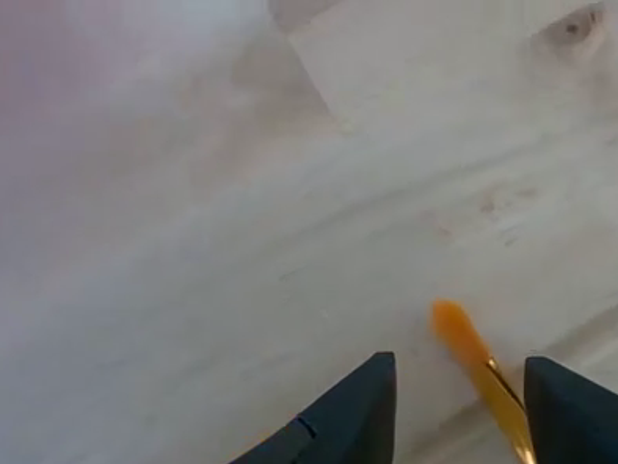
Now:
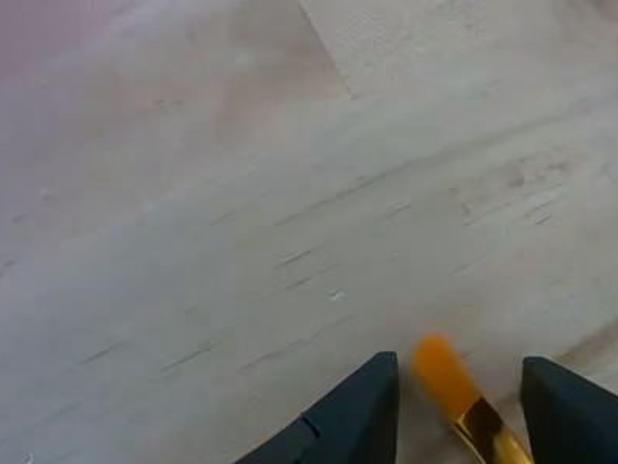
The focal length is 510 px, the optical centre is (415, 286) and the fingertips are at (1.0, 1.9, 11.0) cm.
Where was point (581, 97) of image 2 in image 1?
[544, 133]
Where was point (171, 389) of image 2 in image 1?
[178, 393]
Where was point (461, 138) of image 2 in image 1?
[439, 169]
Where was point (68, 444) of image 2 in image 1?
[78, 444]
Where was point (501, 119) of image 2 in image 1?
[474, 153]
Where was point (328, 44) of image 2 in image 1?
[319, 86]
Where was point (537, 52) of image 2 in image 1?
[505, 94]
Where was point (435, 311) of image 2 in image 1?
[419, 321]
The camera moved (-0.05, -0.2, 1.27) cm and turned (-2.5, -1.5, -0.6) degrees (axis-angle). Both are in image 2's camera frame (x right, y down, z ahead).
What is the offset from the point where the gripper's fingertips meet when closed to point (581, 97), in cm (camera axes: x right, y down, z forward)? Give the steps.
In image 1: (544, 133)
Lens distortion: small
Corrected for the turn = (544, 133) rotated by (2.5, 1.5, 0.6) degrees = (562, 109)
Parallax in x = 562 - 581 = -19 px
Pixels from centre = 562 - 415 = 147 px
Depth = (focal length * move right - pixels from centre * move ahead) / parallax = (510 * (-0.05) - 147 * 1.27) / (-19) = (-25.5 - 186.69) / (-19) = -212.19 / (-19) = 11.2 cm
Right of the camera = (x - centre x) * depth / focal length = (581 - 415) * 11.2 / 510 = 3.6 cm
Down from the camera = (y - centre y) * depth / focal length = (97 - 286) * 11.2 / 510 = -4.2 cm
From the fingertips = (right, down, depth) - fingertips = (3.6, -4.2, 11.2) - (1.0, 1.9, 11.0) = (2.6, -6.1, 0.2) cm
Is that point where the fingertips would close? no
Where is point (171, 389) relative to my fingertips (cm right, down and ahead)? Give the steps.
In image 1: (178, 393)
Lens distortion: small
Corrected for the turn = (178, 393) rotated by (2.5, 1.5, 0.6) degrees = (195, 366)
Parallax in x = 195 - 171 = 24 px
Pixels from centre = 195 - 415 = -220 px
Depth = (focal length * move right - pixels from centre * move ahead) / parallax = (510 * (-0.05) - (-220) * 1.27) / 24 = (-25.5 - (-279.4)) / 24 = 253.9 / 24 = 10.6 cm
Right of the camera = (x - centre x) * depth / focal length = (171 - 415) * 10.6 / 510 = -5.1 cm
Down from the camera = (y - centre y) * depth / focal length = (389 - 286) * 10.6 / 510 = 2.1 cm
From the fingertips = (right, down, depth) - fingertips = (-5.1, 2.1, 10.6) - (1.0, 1.9, 11.0) = (-6.1, 0.2, -0.4) cm
Is that point where the fingertips would close? no
